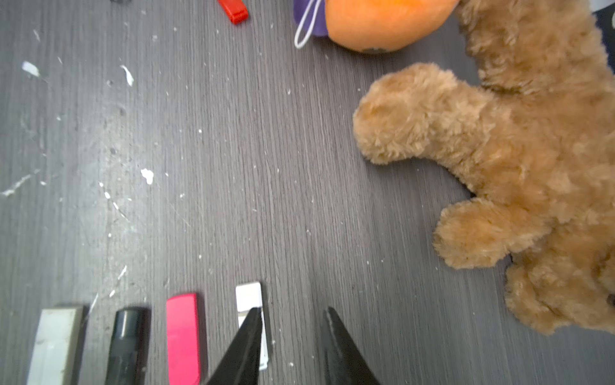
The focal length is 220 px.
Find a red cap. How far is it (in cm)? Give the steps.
Location: (182, 318)
Opposite edges: (167, 340), (198, 338)
Span in the image = sqrt((198 - 167)^2 + (340 - 338)^2) = 31 px
Real span: about 2.0 cm
Depth = focal length * real span / span in the image = 220 * 2.0 / 31 = 14.2 cm
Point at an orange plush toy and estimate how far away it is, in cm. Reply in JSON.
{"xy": [520, 134], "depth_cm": 16.1}
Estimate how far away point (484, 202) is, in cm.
18.8
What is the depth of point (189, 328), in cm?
14.7
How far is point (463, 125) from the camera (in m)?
0.157
